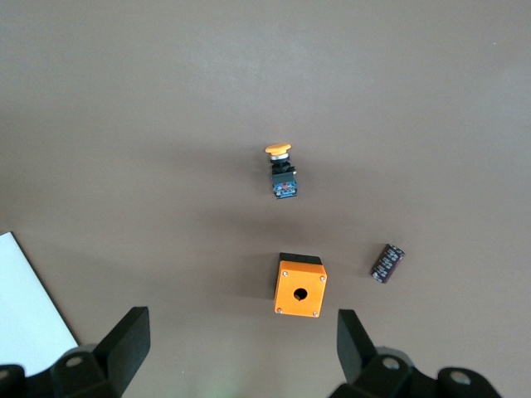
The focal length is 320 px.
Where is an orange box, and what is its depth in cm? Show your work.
Location: (301, 282)
Endpoints: (297, 315), (305, 255)
Apparent size = sqrt((305 - 297)**2 + (315 - 255)**2) = 61 px
True size ~ 9.7 cm
Depth = focal length * true size / apparent size = 320 * 9.7 / 61 = 50.9 cm
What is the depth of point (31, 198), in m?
0.516
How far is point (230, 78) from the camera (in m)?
0.471
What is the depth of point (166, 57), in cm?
46.2
